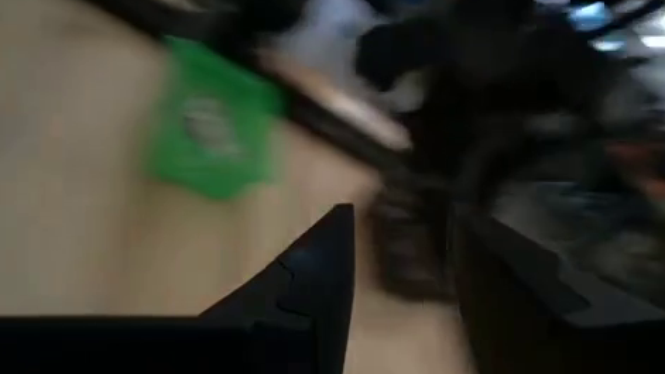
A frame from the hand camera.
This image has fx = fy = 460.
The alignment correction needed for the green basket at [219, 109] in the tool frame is 16.6 cm left and 8.5 cm down.
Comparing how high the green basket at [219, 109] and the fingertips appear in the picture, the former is higher.
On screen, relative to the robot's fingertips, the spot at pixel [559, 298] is lower.
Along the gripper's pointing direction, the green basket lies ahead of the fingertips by 38.8 cm.
